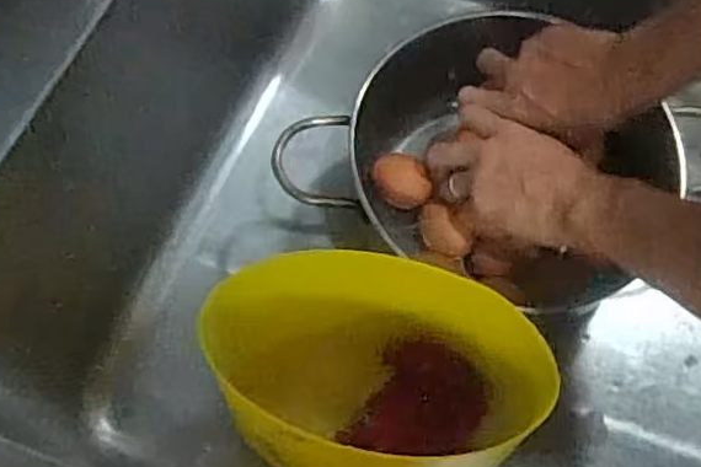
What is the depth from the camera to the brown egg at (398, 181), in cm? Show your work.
Edge pixels: (372, 181), (432, 181)
True span across the line of sight ≈ 5.1 cm
Apparent span = 432 - 372 = 60 px
Focal length ≈ 750 px
Depth = focal length × true span / apparent span = 750 × 5.1 / 60 = 63.7 cm
